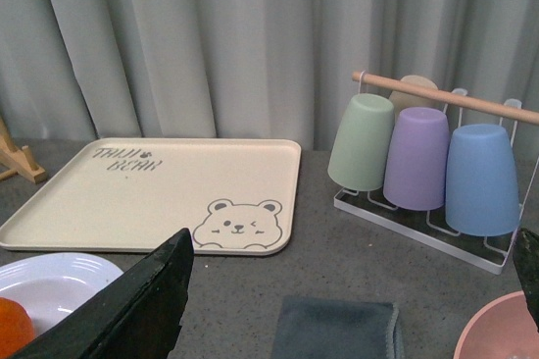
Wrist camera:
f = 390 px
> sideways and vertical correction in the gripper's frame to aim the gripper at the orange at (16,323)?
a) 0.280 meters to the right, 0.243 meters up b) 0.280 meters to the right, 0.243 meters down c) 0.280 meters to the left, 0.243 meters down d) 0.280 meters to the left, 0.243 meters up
c)
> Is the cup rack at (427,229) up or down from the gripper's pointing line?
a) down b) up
a)
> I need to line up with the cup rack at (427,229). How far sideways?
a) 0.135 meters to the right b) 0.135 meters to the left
a)
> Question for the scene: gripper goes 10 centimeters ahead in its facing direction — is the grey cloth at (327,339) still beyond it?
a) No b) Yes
b)
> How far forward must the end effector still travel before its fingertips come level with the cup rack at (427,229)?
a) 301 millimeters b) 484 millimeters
a)
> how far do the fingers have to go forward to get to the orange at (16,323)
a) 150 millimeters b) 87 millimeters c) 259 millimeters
a)
